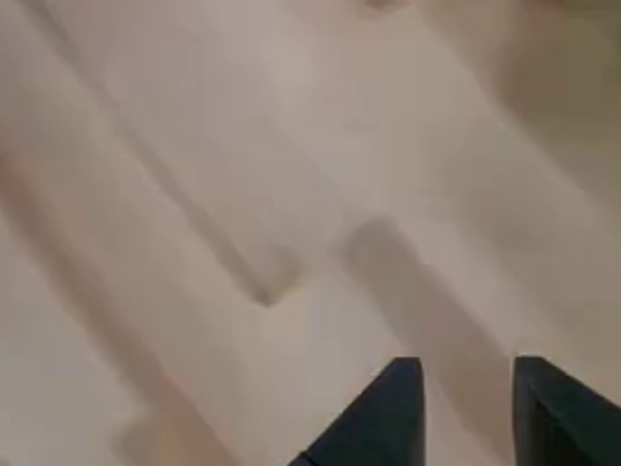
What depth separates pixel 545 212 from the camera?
0.198 m

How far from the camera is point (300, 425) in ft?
0.677

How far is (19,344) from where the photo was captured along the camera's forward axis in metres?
0.233

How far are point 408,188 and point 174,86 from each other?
0.078m

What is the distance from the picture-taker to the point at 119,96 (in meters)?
0.238

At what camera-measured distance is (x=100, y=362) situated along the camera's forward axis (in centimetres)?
22.5

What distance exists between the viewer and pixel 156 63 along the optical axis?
0.777 ft

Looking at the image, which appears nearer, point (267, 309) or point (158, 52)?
point (267, 309)

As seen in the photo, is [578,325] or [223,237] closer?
[578,325]

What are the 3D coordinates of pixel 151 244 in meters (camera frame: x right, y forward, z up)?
(-0.045, 0.227, -0.004)

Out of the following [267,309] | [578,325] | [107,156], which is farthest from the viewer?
[107,156]

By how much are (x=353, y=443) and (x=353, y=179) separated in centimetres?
14.2

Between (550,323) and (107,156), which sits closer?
(550,323)

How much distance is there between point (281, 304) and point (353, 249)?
25mm

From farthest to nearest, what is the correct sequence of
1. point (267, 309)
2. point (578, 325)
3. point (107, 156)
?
point (107, 156) → point (267, 309) → point (578, 325)

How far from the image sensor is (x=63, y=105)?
24.3 centimetres

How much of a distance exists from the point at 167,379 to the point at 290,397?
0.119 feet

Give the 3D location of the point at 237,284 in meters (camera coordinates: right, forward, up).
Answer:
(-0.020, 0.218, -0.015)

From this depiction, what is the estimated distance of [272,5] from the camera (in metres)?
0.230

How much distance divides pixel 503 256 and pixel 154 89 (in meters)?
0.115

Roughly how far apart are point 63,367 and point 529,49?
161 mm

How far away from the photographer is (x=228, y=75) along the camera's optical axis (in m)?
0.230

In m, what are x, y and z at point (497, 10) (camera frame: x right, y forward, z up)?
(0.053, 0.212, 0.063)
